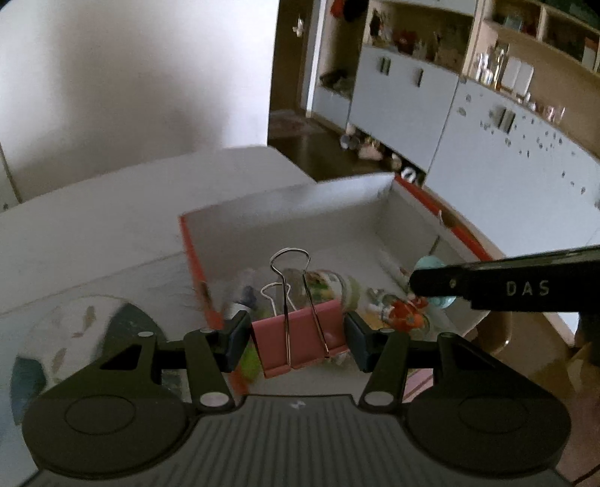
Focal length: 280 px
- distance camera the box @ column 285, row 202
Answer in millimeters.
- Approximately 290 millimeters.
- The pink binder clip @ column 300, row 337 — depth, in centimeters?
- Approximately 12 centimeters.
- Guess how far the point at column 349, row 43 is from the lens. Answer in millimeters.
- Approximately 2107 millimeters.
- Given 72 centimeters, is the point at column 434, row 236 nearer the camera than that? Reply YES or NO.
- YES.
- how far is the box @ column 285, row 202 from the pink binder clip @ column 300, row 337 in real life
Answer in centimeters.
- Approximately 19 centimeters.
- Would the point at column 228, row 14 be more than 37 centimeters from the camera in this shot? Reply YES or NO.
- YES.
